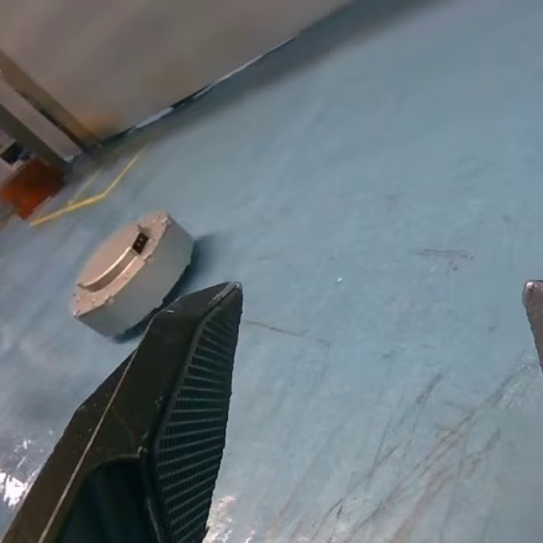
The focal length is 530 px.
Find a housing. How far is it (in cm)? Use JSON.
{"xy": [134, 271], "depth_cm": 32.9}
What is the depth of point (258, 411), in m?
0.229
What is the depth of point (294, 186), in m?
0.361
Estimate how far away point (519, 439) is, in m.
0.153
